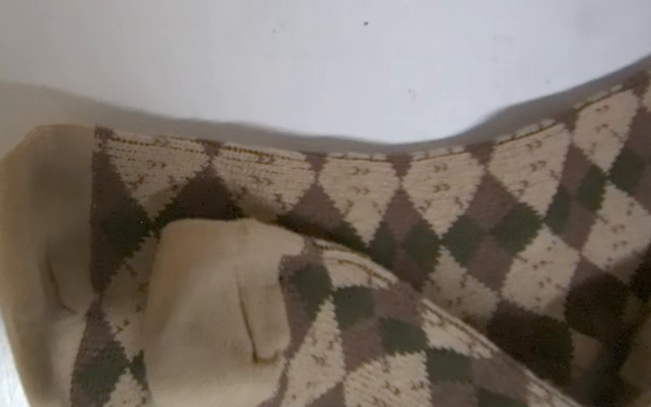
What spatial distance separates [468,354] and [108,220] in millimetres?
109

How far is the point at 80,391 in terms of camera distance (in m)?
0.140

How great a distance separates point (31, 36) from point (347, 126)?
0.305 ft

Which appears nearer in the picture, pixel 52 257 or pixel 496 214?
pixel 52 257

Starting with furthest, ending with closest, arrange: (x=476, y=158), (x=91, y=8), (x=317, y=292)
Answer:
(x=476, y=158)
(x=317, y=292)
(x=91, y=8)

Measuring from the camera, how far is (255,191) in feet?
0.496

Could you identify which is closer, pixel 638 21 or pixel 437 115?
pixel 437 115

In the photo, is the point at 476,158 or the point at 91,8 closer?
the point at 91,8

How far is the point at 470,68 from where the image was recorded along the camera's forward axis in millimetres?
179

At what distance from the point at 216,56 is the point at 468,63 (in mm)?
79

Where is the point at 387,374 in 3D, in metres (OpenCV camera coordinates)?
(0.015, 0.046, 0.175)

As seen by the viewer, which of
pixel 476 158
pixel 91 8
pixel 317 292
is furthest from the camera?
pixel 476 158

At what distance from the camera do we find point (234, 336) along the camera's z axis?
0.144 metres

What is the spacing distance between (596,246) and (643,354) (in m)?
0.034

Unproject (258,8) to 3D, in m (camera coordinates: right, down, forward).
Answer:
(-0.018, -0.051, 0.146)

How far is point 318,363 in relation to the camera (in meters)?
0.165

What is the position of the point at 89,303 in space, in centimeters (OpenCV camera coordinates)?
(-6.3, 2.6, 13.7)

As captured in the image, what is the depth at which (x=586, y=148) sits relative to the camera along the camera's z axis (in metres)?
0.201

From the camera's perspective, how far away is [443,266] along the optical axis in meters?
0.186

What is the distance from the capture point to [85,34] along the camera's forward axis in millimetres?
126

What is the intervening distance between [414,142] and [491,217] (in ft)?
0.110

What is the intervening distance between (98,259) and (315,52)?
0.268 feet

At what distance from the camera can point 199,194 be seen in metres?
0.144
